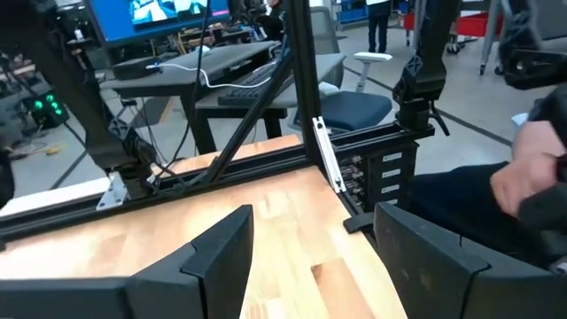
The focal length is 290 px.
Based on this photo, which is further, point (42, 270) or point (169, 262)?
point (42, 270)

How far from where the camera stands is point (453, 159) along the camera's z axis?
1.934 meters

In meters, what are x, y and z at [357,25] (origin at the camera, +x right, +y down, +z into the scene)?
(1.251, -2.398, 4.994)

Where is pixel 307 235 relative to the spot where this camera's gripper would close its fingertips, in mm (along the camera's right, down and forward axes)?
(23, 92, 327)

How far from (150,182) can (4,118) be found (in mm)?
4010

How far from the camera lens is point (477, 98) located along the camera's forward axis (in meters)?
2.733

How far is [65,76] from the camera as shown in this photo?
393 millimetres

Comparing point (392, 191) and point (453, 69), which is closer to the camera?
point (392, 191)

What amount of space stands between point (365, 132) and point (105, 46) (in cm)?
83.5

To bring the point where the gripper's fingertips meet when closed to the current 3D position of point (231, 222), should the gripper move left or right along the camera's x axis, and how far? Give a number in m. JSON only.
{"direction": "left", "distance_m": 0.027}

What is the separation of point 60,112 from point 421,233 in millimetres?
5058

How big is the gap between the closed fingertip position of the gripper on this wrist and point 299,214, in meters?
0.377

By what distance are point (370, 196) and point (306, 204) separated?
230 millimetres

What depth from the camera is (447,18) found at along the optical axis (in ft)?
1.611

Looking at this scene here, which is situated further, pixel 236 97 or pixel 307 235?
pixel 236 97

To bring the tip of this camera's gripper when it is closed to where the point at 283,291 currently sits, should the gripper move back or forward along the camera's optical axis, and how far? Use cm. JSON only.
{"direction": "forward", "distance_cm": 24.8}

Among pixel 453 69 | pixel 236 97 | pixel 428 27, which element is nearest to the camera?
pixel 428 27

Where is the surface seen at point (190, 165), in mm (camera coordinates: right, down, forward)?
(-222, 7, 670)

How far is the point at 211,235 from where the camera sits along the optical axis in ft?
0.260

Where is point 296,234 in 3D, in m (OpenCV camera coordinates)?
(0.016, 0.111, 0.442)

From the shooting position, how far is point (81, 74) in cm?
40.6

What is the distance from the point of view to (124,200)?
0.558 meters

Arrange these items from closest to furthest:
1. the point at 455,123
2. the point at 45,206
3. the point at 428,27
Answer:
the point at 428,27, the point at 45,206, the point at 455,123

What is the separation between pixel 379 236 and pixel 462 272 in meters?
0.041

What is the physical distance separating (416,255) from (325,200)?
1.399ft

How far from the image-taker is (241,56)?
3.552 ft

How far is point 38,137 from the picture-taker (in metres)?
3.578
